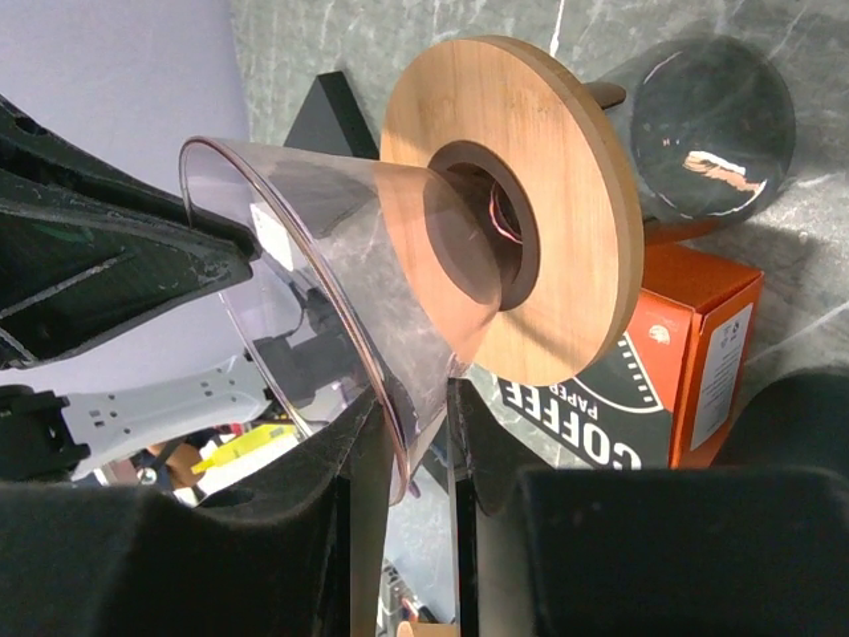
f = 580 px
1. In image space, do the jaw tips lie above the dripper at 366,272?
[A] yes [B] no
B
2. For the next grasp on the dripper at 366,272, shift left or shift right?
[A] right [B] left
B
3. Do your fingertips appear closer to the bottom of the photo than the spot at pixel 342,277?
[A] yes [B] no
A
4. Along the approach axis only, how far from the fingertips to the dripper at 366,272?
13mm
